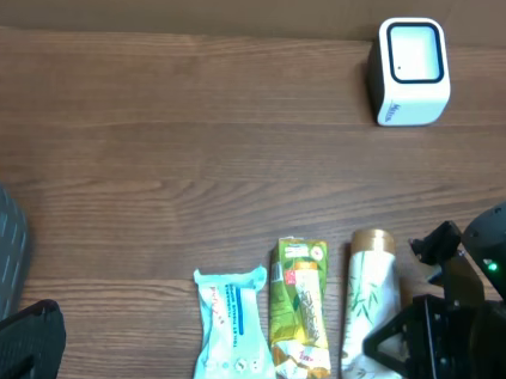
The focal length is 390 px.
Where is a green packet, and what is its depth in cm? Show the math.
Location: (300, 256)
Opposite edges: (270, 309), (322, 309)
Apparent span = 322 − 270 = 52 px
Actual span ≈ 5.3 cm
Depth = focal length × actual span ÷ apparent span = 390 × 5.3 ÷ 52 = 39.8 cm
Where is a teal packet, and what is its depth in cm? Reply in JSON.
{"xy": [233, 374], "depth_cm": 36.6}
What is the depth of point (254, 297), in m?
0.396
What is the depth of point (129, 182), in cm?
47.4
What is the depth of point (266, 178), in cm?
48.8
